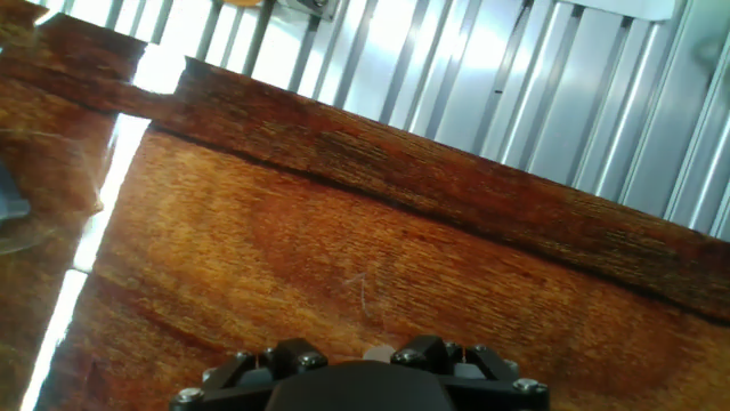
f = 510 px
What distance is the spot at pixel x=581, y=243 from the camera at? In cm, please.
42.2 cm
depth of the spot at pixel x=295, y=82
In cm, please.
42.9 cm
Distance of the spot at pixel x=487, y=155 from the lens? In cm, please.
42.5 cm
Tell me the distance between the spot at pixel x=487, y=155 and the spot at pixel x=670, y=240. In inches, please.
6.4 in
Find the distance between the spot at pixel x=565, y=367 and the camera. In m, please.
0.425 m
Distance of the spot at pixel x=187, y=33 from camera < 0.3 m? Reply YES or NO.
NO
